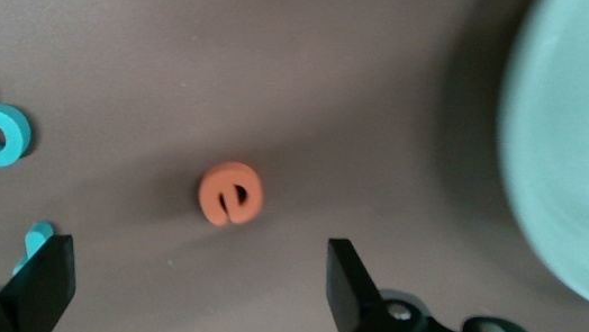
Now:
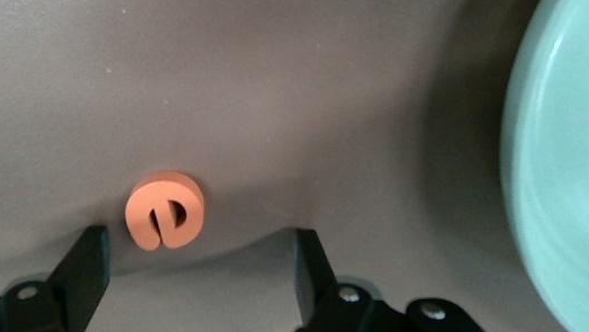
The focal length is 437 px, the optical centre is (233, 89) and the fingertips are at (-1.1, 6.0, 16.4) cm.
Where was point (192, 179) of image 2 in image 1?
[251, 167]
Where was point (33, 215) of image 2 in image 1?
[123, 198]
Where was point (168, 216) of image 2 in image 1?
[233, 197]
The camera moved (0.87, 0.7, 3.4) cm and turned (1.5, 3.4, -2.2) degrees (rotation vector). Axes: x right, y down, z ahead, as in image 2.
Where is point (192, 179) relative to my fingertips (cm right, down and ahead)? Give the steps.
Match in image 1: (251, 167)
Lens distortion: small
Corrected for the turn = (251, 167) rotated by (-1.5, -3.4, 2.2) degrees = (222, 179)
Parallax in x = 222 - 192 = 30 px
Pixels from centre = 222 - 233 = -11 px
Depth = (focal length × move right - pixels from centre × move ahead) / parallax = (437 × 0.87 - (-11) × 3.4) / 30 = (380.19 - (-37.4)) / 30 = 417.59 / 30 = 13.9 cm
Right of the camera = (x - centre x) × depth / focal length = (192 - 233) × 13.9 / 437 = -1.3 cm
Down from the camera = (y - centre y) × depth / focal length = (179 - 89) × 13.9 / 437 = 2.9 cm
From the fingertips = (right, down, depth) - fingertips = (-1.3, 2.9, 13.9) - (-1.1, 6.0, 16.4) = (-0.2, -3.1, -2.5) cm
Would closing now pinch that exact spot? no
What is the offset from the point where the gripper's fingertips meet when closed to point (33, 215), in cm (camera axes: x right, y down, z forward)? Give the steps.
Match in image 1: (123, 198)
Lens distortion: small
Corrected for the turn = (123, 198) rotated by (-1.5, -3.4, 2.2) degrees = (90, 207)
Parallax in x = 90 - 33 = 57 px
Pixels from centre = 90 - 233 = -143 px
Depth = (focal length × move right - pixels from centre × move ahead) / parallax = (437 × 0.87 - (-143) × 3.4) / 57 = (380.19 - (-486.2)) / 57 = 866.39 / 57 = 15.2 cm
Right of the camera = (x - centre x) × depth / focal length = (33 - 233) × 15.2 / 437 = -7.0 cm
Down from the camera = (y - centre y) × depth / focal length = (215 - 89) × 15.2 / 437 = 4.4 cm
From the fingertips = (right, down, depth) - fingertips = (-7.0, 4.4, 15.2) - (-1.1, 6.0, 16.4) = (-5.9, -1.6, -1.2) cm
Would closing now pinch that exact spot? no
